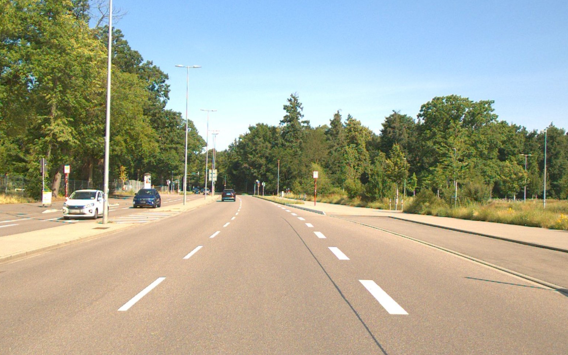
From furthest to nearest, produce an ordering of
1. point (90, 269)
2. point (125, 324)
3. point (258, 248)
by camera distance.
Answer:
point (258, 248) > point (90, 269) > point (125, 324)

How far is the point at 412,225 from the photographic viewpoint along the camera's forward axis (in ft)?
83.0

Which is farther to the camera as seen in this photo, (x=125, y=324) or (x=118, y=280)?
(x=118, y=280)

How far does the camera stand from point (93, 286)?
9.27m

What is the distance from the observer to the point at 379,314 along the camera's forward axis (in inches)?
286

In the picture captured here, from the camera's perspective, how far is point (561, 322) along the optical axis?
7057 mm

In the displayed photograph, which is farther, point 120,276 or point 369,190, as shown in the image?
point 369,190

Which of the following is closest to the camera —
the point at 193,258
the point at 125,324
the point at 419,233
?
the point at 125,324

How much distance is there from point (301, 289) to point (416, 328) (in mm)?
2697

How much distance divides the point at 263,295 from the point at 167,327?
88.1 inches

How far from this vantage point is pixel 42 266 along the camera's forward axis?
38.7 feet

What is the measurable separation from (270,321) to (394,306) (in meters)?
1.87

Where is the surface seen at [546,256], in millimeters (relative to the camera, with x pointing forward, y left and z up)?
(14006, -6248, -1797)

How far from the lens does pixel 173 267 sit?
1151cm

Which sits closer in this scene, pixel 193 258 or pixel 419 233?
pixel 193 258

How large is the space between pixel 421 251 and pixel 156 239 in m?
7.98

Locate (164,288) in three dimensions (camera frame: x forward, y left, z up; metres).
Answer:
(8.98, 1.82, -1.61)

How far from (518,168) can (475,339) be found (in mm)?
71705

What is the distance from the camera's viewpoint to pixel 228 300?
8.07 metres

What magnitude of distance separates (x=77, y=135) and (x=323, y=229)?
134ft

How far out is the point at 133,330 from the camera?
639cm

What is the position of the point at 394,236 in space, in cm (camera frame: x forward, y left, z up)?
(1954, -367, -187)

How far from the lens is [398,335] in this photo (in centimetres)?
624
